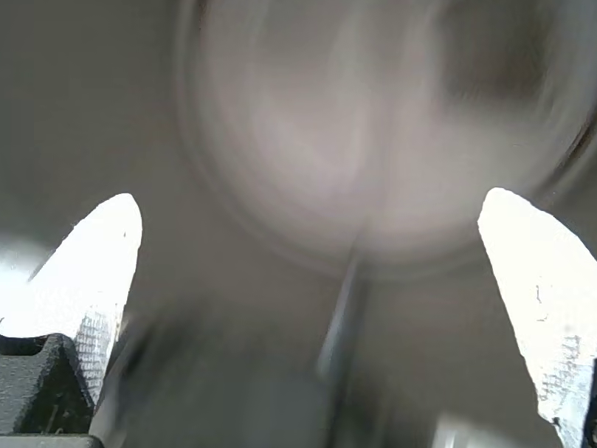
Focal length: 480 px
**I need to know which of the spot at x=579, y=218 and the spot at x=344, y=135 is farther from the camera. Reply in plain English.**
Of the pair the spot at x=579, y=218 and the spot at x=344, y=135, the one farther out is the spot at x=344, y=135.

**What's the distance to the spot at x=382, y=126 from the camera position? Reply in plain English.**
The spot at x=382, y=126 lies at roughly 30.9 inches from the camera.

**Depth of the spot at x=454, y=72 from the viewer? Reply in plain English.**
The distance from the camera to the spot at x=454, y=72 comes out to 28.6 inches.

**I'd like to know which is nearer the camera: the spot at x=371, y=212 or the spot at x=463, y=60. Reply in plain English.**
Checking the spot at x=371, y=212 against the spot at x=463, y=60, the one with less depth is the spot at x=463, y=60.

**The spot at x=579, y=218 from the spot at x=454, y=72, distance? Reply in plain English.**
The spot at x=454, y=72 lies at a distance from the spot at x=579, y=218 of about 10.8 inches.

